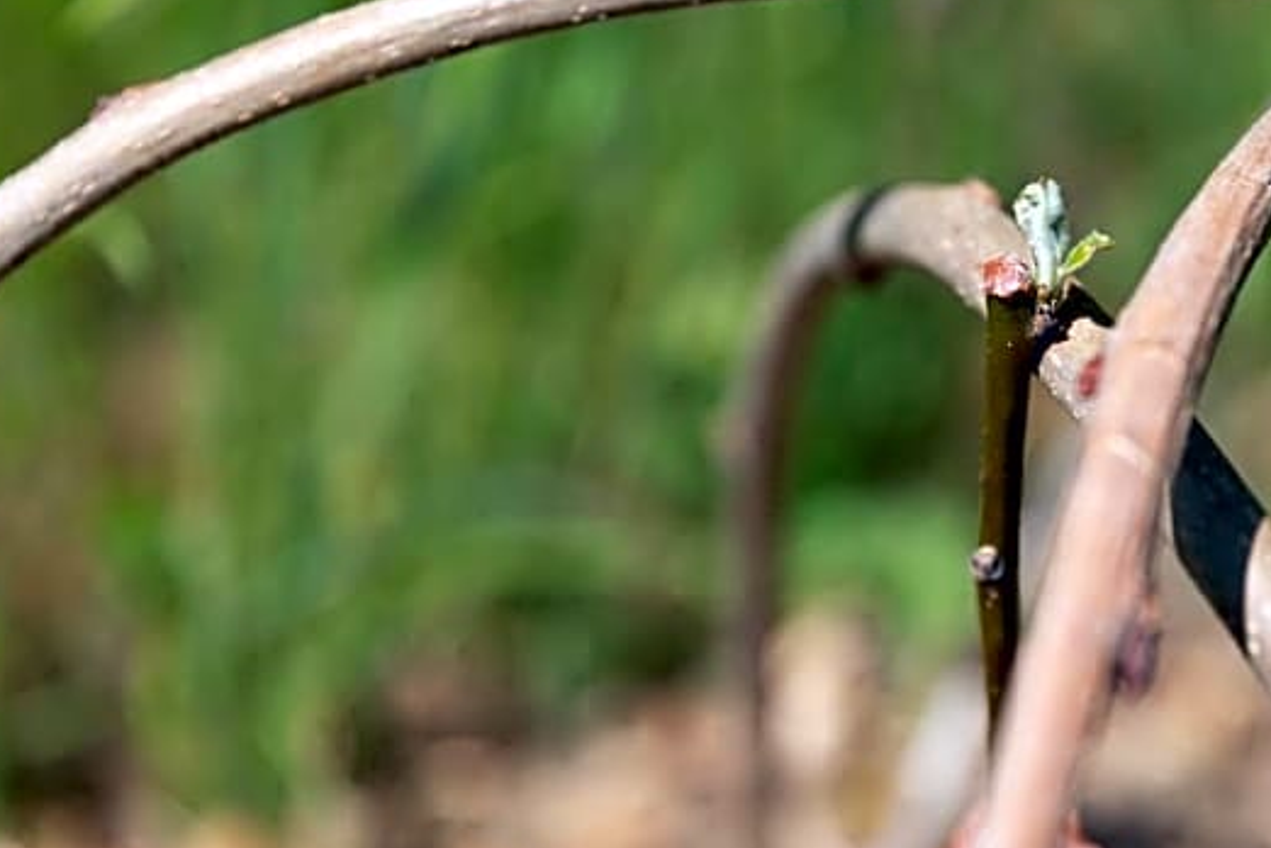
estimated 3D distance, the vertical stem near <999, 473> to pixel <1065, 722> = 86 millimeters
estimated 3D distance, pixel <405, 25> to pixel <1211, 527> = 119 millimeters
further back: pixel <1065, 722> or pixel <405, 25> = pixel <405, 25>
